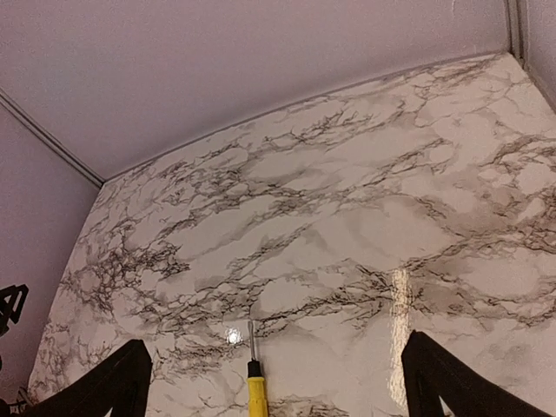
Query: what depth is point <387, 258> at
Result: approx. 297 mm
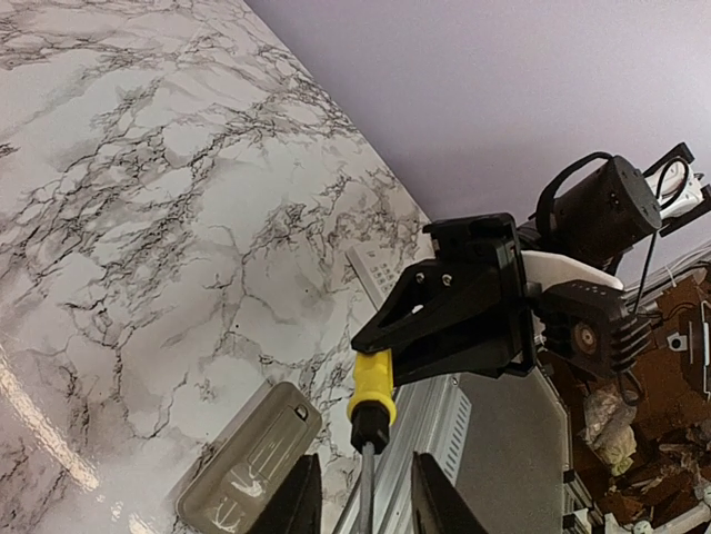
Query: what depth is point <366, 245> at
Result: approx. 481 mm
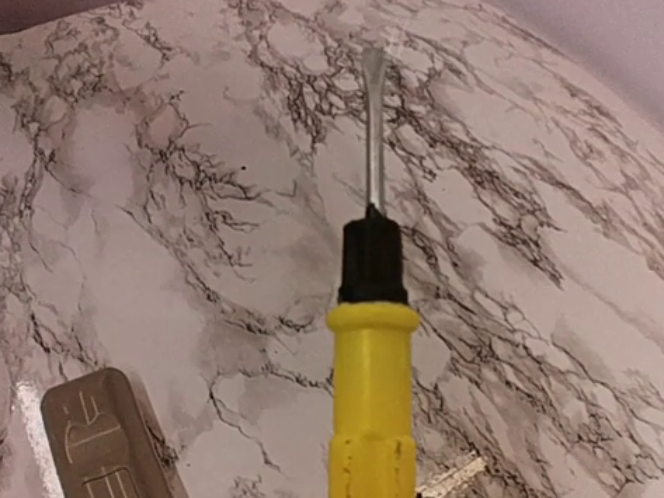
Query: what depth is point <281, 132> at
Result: approx. 367 mm
